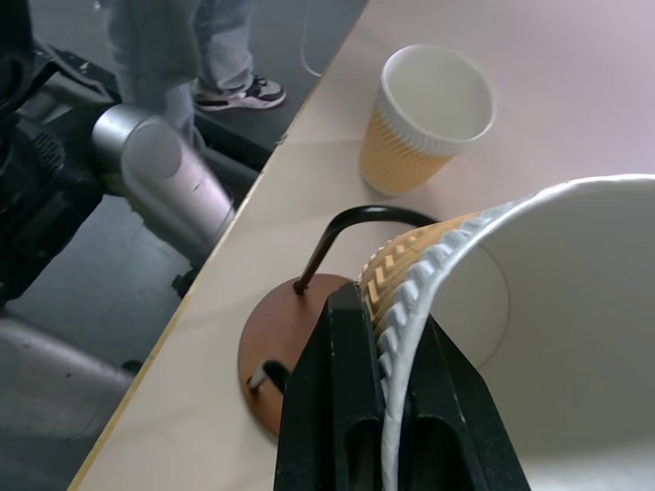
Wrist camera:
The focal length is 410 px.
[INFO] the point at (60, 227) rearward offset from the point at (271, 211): 52 mm
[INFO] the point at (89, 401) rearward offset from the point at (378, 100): 165 mm
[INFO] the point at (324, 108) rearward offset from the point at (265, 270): 56 mm
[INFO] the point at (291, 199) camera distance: 290 mm
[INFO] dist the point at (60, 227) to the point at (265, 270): 195 mm
